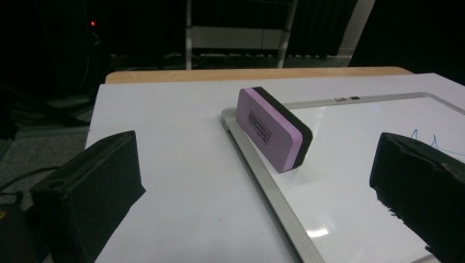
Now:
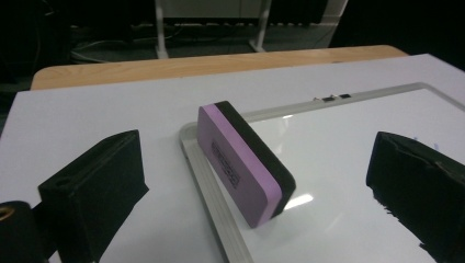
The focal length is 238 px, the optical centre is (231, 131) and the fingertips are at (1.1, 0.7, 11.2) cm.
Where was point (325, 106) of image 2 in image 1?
[338, 104]
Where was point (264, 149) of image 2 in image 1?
[289, 113]
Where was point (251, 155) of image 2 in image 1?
[280, 116]
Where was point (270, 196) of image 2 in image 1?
[294, 138]
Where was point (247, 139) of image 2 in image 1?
[277, 108]
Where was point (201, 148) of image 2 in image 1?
[238, 123]
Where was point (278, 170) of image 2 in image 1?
[299, 124]
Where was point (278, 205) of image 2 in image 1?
[299, 151]
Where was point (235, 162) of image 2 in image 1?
[268, 122]
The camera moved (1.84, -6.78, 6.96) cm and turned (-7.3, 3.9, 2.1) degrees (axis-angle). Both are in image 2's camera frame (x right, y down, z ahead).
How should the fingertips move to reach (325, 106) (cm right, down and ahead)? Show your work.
In image 1: (338, 104)
Lens distortion: small
With the camera's turn undone = (338, 104) rotated by (7.3, -3.9, -2.1) degrees = (320, 70)
Disparity in y = 70 - 106 = -36 px
Pixels from centre = 70 - 131 = -61 px
Depth = (focal length × move down - pixels from centre × move ahead) / disparity = (238 × (-6.78) - (-61) × 6.96) / (-36) = (-1613.64 - (-424.56)) / (-36) = -1189.08 / (-36) = 33.0 cm
Right of the camera = (x - centre x) × depth / focal length = (325 - 231) × 33.0 / 238 = 13.0 cm
Down from the camera = (y - centre y) × depth / focal length = (106 - 131) × 33.0 / 238 = -3.5 cm
From the fingertips = (right, down, depth) - fingertips = (13.0, -3.5, 33.0) - (1.1, 0.7, 11.2) = (11.9, -4.2, 21.8) cm
If I closed now, would that point be between the fingertips? no
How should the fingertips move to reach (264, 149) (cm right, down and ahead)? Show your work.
In image 1: (289, 113)
Lens distortion: small
With the camera's turn undone = (289, 113) rotated by (7.3, -3.9, -2.1) degrees = (272, 81)
Disparity in y = 81 - 149 = -68 px
Pixels from centre = 81 - 131 = -50 px
Depth = (focal length × move down - pixels from centre × move ahead) / disparity = (238 × (-6.78) - (-50) × 6.96) / (-68) = (-1613.64 - (-348)) / (-68) = -1265.64 / (-68) = 18.6 cm
Right of the camera = (x - centre x) × depth / focal length = (264 - 231) × 18.6 / 238 = 2.6 cm
Down from the camera = (y - centre y) × depth / focal length = (149 - 131) × 18.6 / 238 = 1.4 cm
From the fingertips = (right, down, depth) - fingertips = (2.6, 1.4, 18.6) - (1.1, 0.7, 11.2) = (1.5, 0.7, 7.4) cm
If I closed now, would that point be between the fingertips? no
